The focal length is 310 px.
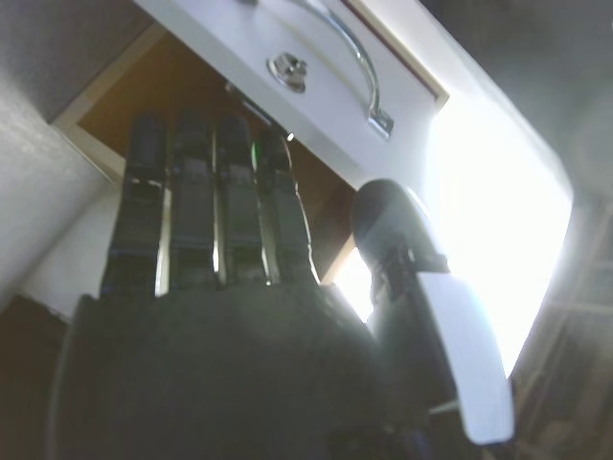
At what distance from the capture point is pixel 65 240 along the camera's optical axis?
15.67 inches

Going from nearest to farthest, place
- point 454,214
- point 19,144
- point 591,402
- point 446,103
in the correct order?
point 19,144 < point 446,103 < point 454,214 < point 591,402

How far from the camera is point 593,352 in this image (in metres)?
1.806

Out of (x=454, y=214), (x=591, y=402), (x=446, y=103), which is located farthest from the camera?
(x=591, y=402)

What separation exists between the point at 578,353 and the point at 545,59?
201.4 centimetres

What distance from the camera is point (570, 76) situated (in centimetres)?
61.2

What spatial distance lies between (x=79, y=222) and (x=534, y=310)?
825 millimetres

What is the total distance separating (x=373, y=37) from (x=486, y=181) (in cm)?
40.4

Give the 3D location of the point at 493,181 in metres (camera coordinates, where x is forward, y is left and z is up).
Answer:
(0.597, -0.369, 0.130)

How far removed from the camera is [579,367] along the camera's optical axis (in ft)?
5.934

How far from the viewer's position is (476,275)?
1.905 feet

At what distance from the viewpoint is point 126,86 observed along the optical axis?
0.252 metres

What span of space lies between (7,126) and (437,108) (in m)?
0.390

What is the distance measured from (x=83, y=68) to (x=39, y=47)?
0.047m

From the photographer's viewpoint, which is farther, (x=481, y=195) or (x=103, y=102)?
(x=481, y=195)

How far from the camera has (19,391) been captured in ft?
1.710

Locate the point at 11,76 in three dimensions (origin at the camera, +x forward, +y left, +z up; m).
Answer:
(0.178, 0.186, 0.108)

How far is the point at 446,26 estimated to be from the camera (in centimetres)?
57.5

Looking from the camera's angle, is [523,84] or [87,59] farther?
[523,84]

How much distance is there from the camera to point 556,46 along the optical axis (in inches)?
23.90

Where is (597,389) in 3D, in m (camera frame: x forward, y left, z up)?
(1.737, -1.760, -0.867)

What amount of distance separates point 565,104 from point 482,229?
367mm

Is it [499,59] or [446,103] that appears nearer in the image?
[446,103]
